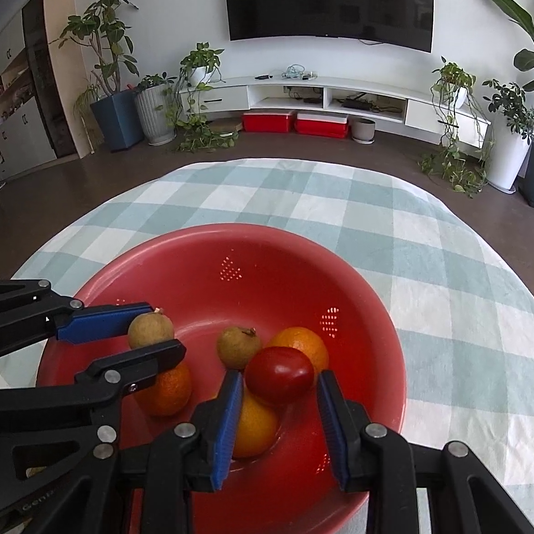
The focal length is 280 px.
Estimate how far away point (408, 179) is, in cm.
126.3
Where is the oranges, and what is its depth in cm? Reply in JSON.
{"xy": [255, 423], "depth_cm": 12.7}
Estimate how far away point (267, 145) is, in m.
1.54
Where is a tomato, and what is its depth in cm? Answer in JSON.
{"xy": [279, 375], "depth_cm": 12.3}
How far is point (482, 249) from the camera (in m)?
0.24
